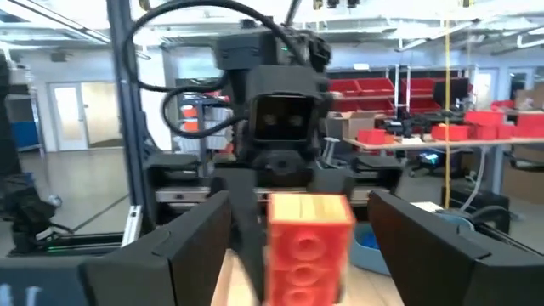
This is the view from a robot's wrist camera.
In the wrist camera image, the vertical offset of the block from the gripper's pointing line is 1.2 cm down.
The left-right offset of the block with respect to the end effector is 0.3 cm to the right.
